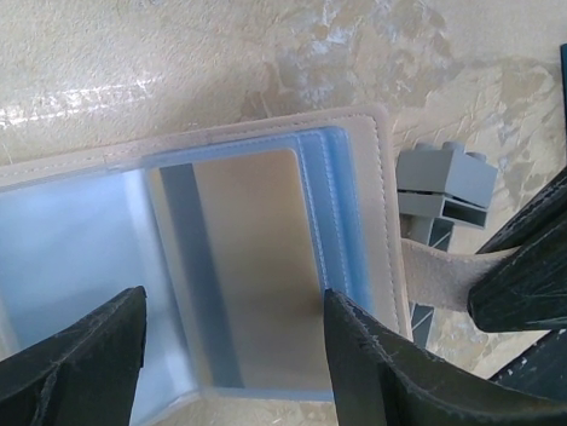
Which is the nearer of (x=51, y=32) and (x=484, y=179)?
(x=51, y=32)

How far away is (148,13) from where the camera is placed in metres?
0.16

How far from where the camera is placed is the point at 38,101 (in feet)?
0.48

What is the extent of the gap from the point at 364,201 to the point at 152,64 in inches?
3.50

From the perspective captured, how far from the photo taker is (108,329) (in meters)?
0.11

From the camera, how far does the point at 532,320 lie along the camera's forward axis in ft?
0.40

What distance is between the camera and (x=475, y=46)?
9.85 inches

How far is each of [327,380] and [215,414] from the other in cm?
5.9

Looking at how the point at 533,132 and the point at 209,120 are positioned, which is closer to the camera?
the point at 209,120

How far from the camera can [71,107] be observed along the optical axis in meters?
0.15

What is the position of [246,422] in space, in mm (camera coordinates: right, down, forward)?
(-16, 90, 199)

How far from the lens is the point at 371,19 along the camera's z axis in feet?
0.70

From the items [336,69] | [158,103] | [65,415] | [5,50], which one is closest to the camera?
[65,415]

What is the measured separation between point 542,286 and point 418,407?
6.3cm

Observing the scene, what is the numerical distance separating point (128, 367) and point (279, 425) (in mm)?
109

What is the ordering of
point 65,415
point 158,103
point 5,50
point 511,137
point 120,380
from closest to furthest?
point 65,415 < point 120,380 < point 5,50 < point 158,103 < point 511,137

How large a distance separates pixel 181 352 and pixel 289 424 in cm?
6.9

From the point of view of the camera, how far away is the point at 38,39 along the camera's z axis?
0.14 m

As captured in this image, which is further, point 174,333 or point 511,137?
point 511,137

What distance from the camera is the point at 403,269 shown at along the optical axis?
5.62 inches

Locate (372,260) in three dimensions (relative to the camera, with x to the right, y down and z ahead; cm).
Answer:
(2.7, 1.4, 14.3)

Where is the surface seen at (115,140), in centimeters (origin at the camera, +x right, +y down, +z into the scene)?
(-5.8, -2.5, 16.1)

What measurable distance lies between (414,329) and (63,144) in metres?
0.17
